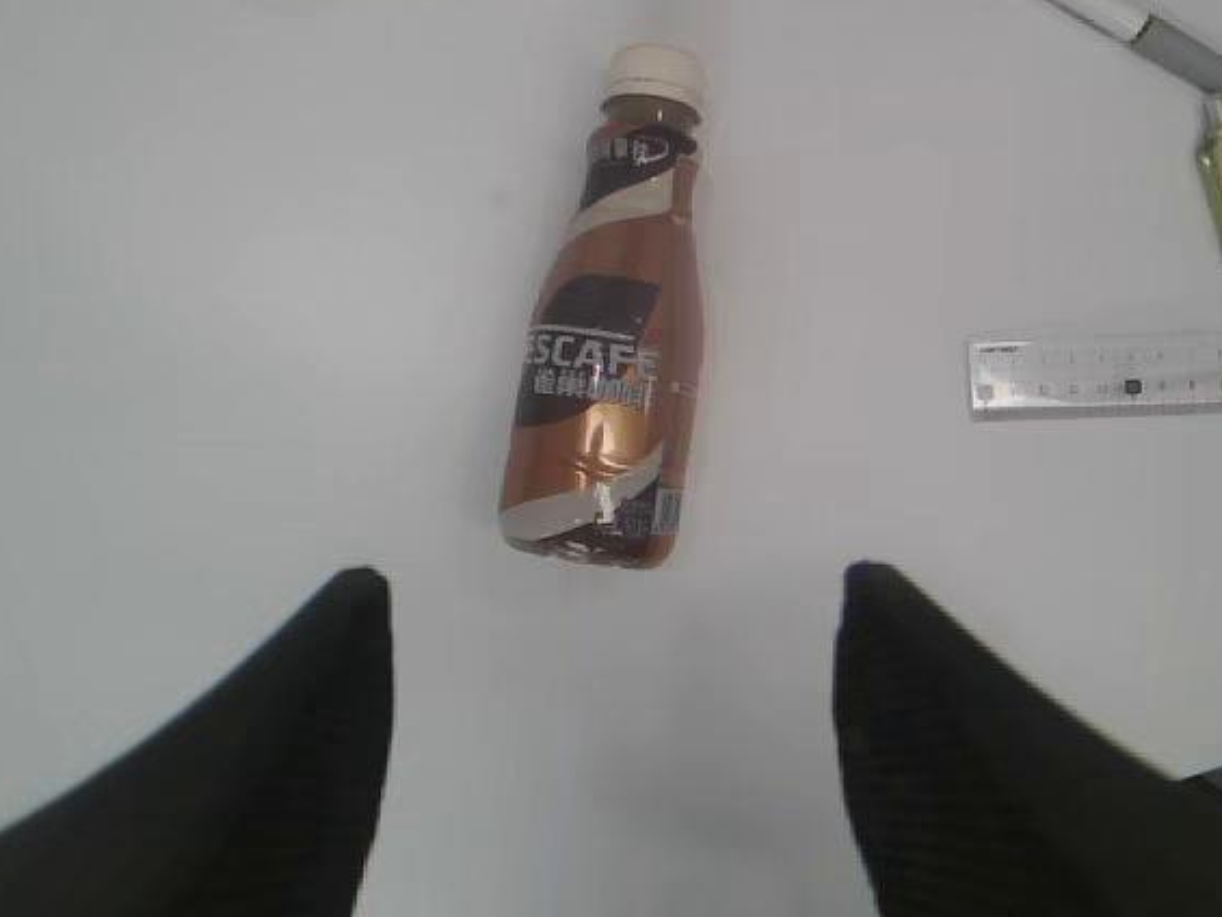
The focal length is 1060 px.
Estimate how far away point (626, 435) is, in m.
0.314
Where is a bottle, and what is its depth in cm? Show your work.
Pixel: (615, 344)
Edges: (582, 561), (664, 48)
Span in the image = sqrt((664 - 582)^2 + (561 - 48)^2) = 520 px
Actual span ≈ 16.2 cm
Distance = focal length * actual span / span in the image = 1060 * 16.2 / 520 = 33.0 cm
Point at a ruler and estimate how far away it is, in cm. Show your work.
Pixel: (1134, 375)
Edges: (1125, 336), (1127, 414)
Span in the image = sqrt((1127 - 1125)^2 + (414 - 336)^2) = 78 px
Actual span ≈ 2.7 cm
Distance = focal length * actual span / span in the image = 1060 * 2.7 / 78 = 36.7 cm
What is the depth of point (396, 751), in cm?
36.4
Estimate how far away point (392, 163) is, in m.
0.373
